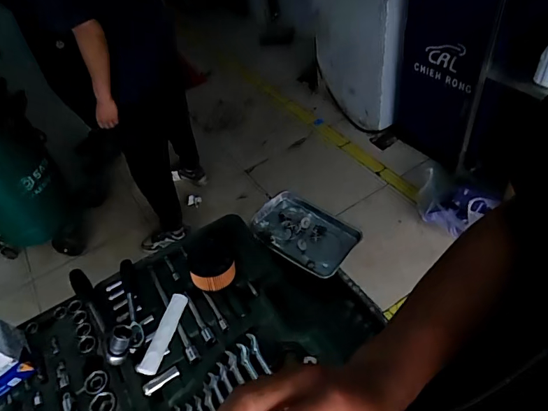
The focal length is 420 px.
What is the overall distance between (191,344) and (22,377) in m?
0.291

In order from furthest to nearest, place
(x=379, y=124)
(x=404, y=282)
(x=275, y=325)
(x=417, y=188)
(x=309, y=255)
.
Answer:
(x=379, y=124) → (x=417, y=188) → (x=404, y=282) → (x=309, y=255) → (x=275, y=325)

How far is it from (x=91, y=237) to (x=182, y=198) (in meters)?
0.495

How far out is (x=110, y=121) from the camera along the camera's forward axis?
5.027 feet

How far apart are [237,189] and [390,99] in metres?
1.025

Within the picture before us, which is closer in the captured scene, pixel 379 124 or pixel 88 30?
pixel 88 30

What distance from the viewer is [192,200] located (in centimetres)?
224.7

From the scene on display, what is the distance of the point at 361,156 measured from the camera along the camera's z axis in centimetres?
235.3

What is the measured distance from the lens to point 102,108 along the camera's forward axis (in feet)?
4.880

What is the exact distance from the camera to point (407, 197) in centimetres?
201.1

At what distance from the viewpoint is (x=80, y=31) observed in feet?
4.038

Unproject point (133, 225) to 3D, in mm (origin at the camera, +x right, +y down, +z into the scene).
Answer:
(-746, 106, 2218)

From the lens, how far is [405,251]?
5.867 ft

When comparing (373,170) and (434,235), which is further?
(373,170)

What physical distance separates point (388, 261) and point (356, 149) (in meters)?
0.821

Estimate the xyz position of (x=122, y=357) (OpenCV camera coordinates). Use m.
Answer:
(-0.260, 0.261, 0.716)

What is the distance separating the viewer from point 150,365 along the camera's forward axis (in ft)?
2.324

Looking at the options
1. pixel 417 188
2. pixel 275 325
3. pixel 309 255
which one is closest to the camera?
pixel 275 325

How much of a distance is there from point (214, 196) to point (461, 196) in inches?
49.77

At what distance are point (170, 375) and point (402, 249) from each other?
1.321m

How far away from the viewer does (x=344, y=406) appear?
0.930ft

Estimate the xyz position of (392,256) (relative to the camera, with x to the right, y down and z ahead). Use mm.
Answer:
(510, 220, 1781)

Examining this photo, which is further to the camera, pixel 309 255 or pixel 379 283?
pixel 379 283
